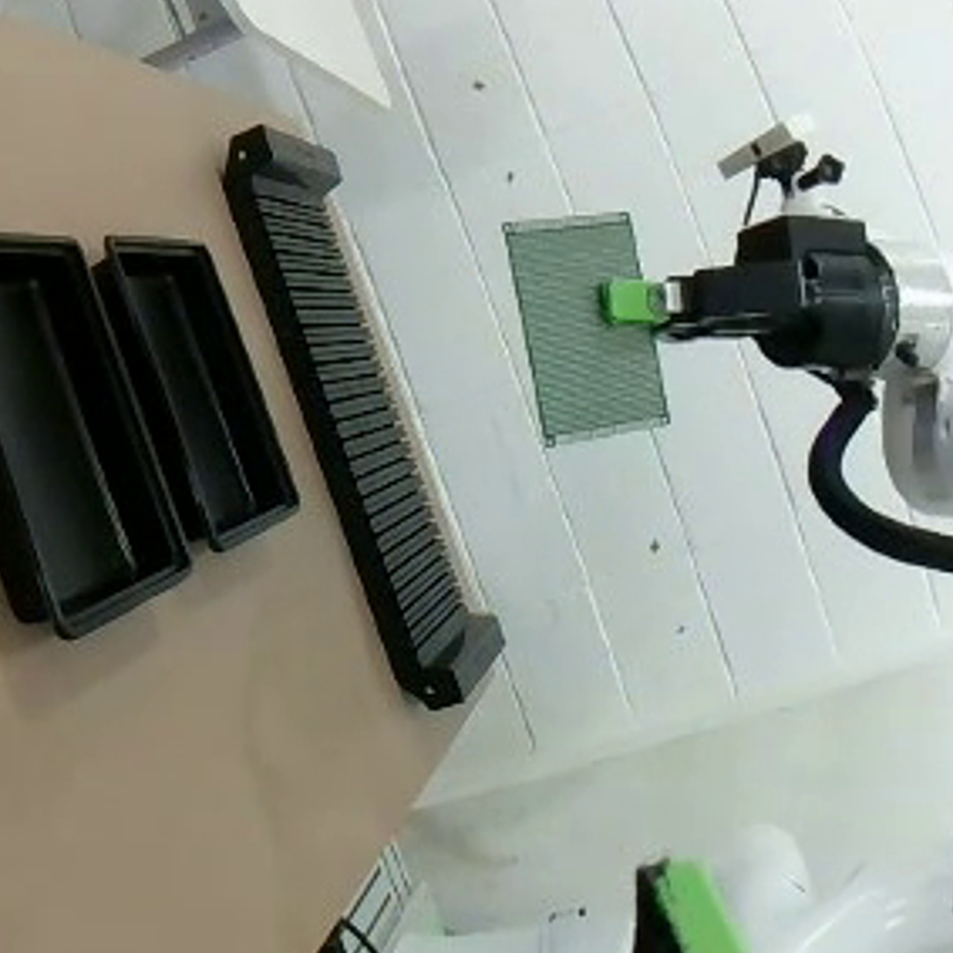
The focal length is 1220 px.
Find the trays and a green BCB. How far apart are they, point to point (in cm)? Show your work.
Trays: pixel (42, 422), depth: about 58.5 cm
Green BCB: pixel (594, 324), depth: about 62.4 cm
Gap in the image plane: about 28.5 cm
Depth gap = 62.4 - 58.5 = 3.9 cm
Straight-line distance = sqrt(gap in the image plane^2 + depth gap^2) = sqrt(28.5^2 + 3.9^2) = 28.8 cm
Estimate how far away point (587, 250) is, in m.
0.619
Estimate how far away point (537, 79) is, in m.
1.970
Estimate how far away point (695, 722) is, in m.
2.103
